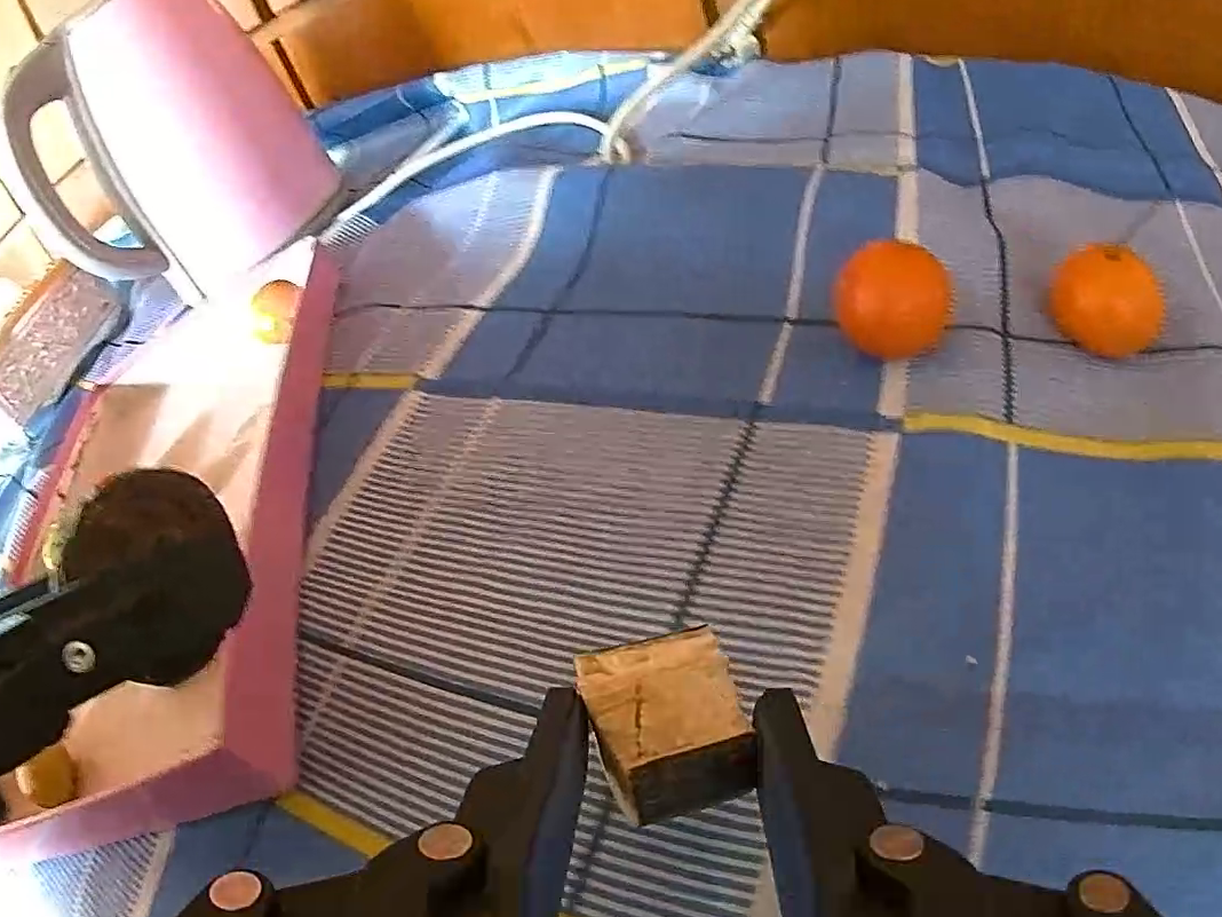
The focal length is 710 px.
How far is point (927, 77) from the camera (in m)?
0.33
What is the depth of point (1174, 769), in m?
0.12
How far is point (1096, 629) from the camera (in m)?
0.14
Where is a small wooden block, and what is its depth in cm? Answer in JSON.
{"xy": [673, 735], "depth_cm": 10.9}
